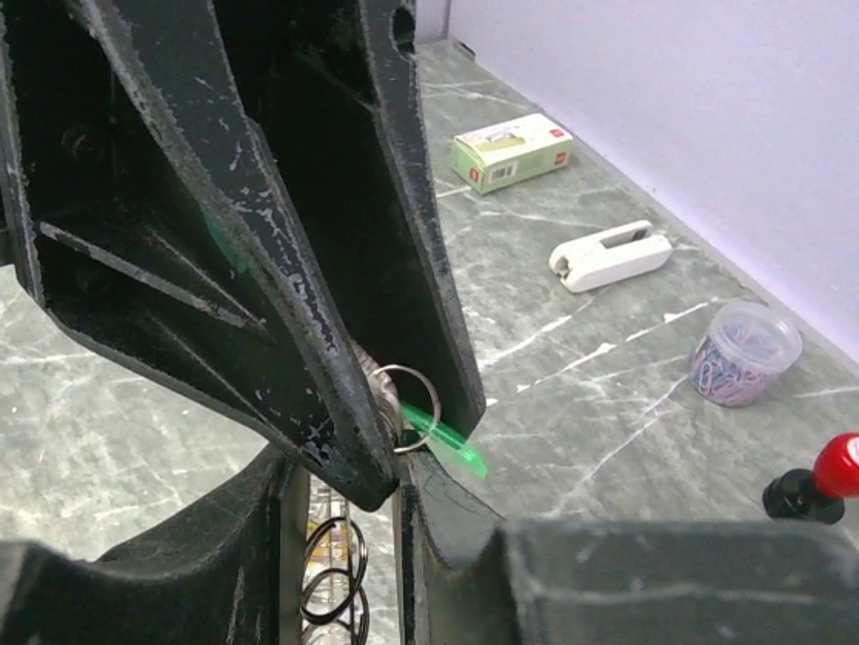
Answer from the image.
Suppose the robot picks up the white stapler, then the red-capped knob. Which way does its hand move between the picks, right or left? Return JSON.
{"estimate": "right"}

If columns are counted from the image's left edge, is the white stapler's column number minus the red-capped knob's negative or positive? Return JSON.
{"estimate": "negative"}

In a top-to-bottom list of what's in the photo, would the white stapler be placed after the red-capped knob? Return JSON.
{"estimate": "no"}

